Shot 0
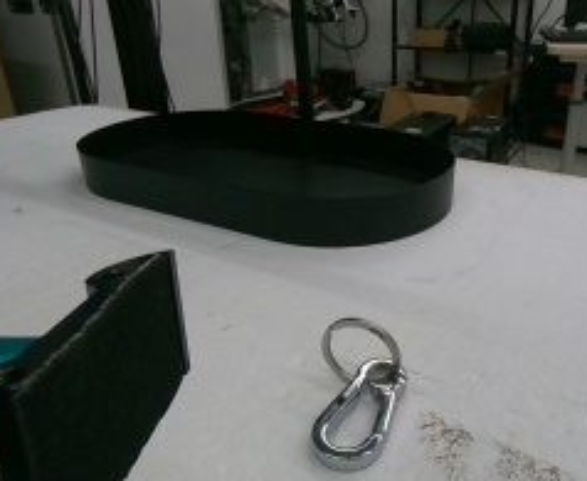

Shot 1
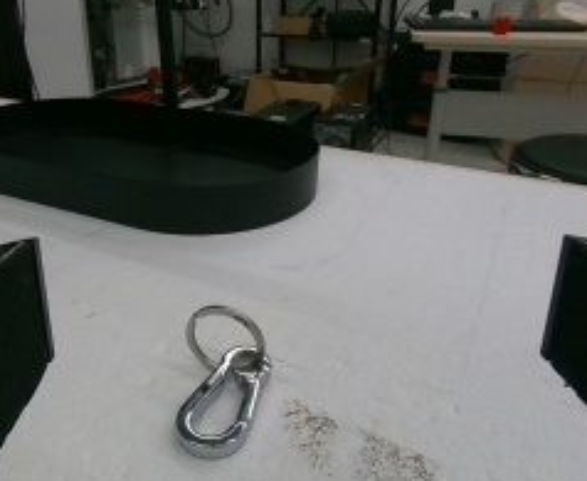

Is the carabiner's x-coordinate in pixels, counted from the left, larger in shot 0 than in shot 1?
yes
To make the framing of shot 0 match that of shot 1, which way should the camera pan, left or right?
right
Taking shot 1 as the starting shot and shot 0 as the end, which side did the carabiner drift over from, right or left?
left
